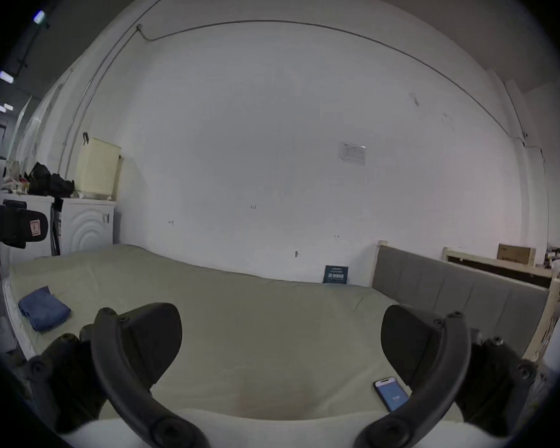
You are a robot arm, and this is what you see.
* **estimated depth of the spot at pixel (313, 285):** 109 cm
* **spatial distance the spot at pixel (391, 110) to the spot at pixel (331, 234):** 127 cm
* **point-to-point distance the spot at pixel (211, 154)–the spot at pixel (358, 274):** 143 cm
* **d(the spot at pixel (313, 285), the spot at pixel (352, 101)):** 148 cm
